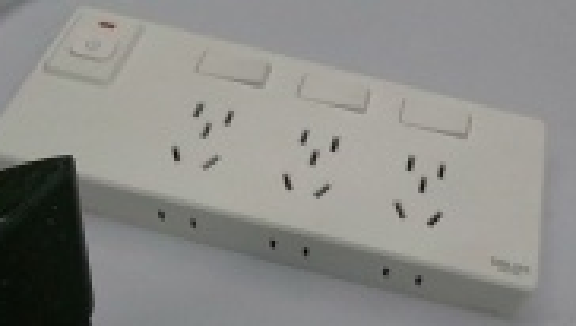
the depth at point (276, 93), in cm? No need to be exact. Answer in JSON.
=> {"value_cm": 29}
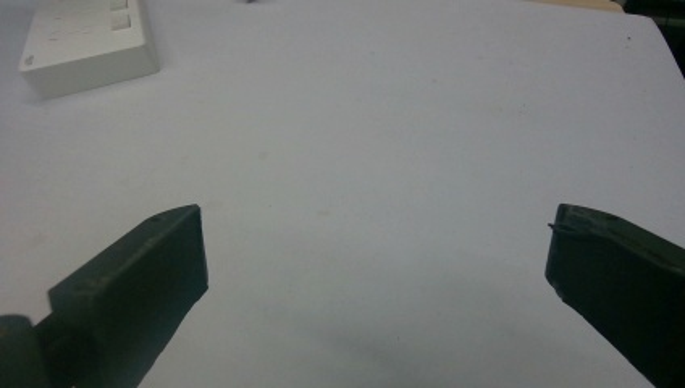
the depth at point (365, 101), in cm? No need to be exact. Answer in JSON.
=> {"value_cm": 24}
